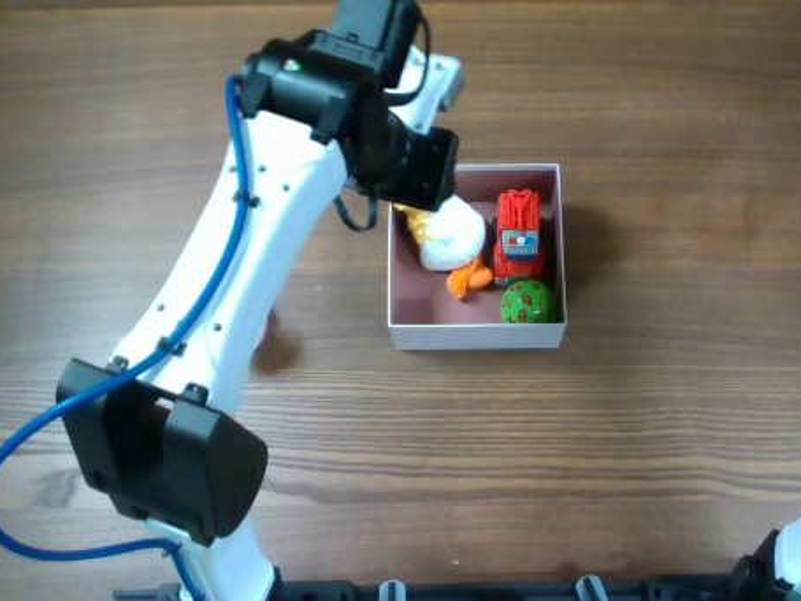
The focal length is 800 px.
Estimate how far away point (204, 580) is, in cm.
59.0
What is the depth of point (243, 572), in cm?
62.9
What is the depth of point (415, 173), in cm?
66.0
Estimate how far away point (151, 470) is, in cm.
47.3
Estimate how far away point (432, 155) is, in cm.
65.9
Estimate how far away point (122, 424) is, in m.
0.486
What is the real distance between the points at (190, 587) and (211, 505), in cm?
20.4
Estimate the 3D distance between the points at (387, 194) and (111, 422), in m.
0.293
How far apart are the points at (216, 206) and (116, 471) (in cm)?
16.4
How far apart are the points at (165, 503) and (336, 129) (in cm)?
24.5
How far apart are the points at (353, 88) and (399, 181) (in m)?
0.167
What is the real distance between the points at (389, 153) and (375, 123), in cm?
7.9
